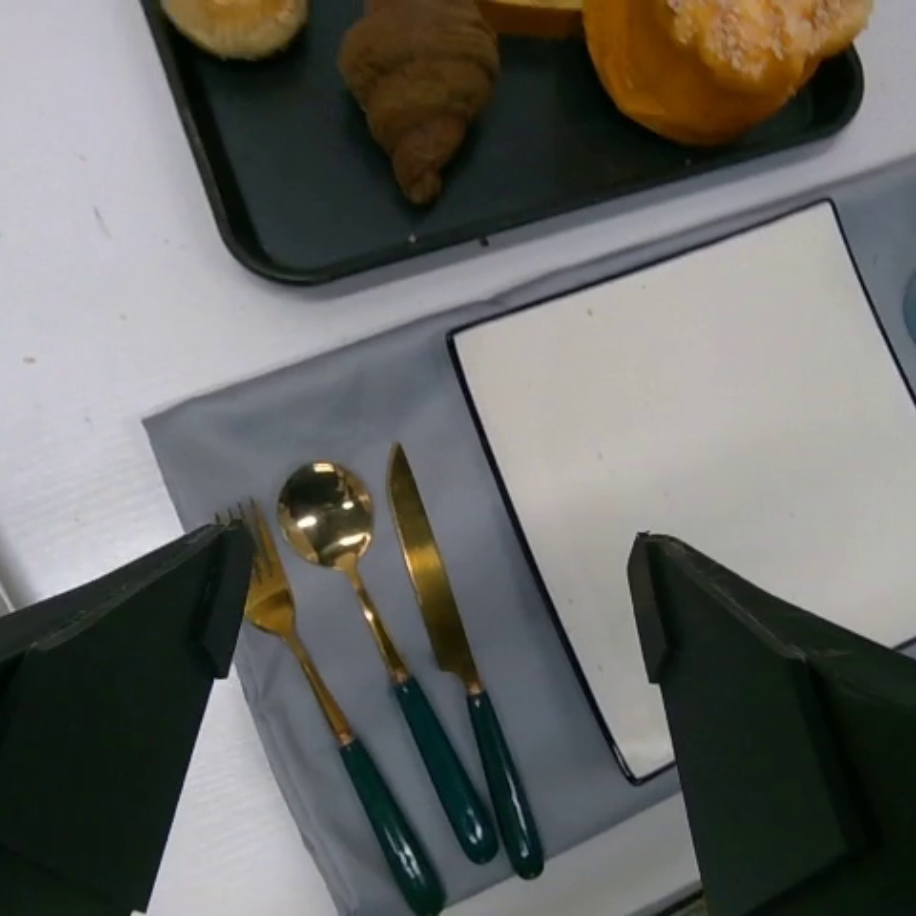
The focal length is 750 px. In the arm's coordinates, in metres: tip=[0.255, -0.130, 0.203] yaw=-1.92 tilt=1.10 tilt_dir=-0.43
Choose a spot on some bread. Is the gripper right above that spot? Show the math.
Bread: pixel (247, 29)
Spot straight below the gripper: (388, 588)
Offset right in the picture ≈ -0.074 m
Offset up in the picture ≈ 0.252 m
Picture right, in the arm's axes = (cos(yaw), sin(yaw)) = (cos(-1.92), sin(-1.92)) = (-0.342, -0.940)
Picture up, in the arm's axes = (-sin(yaw), cos(yaw)) = (0.940, -0.342)
Move = offset right × picture right + offset up × picture up = -0.074 × (-0.342, -0.940) + 0.252 × (0.940, -0.342) = (0.262, -0.017) m
New position = tip + move = (0.255, -0.130) + (0.262, -0.017) = (0.517, -0.147) m
Length of the move = √(0.262² + (-0.017)²) = 0.263 m
Lined up (within 0.02 m)? 0.263 ≥ 0.02, so no
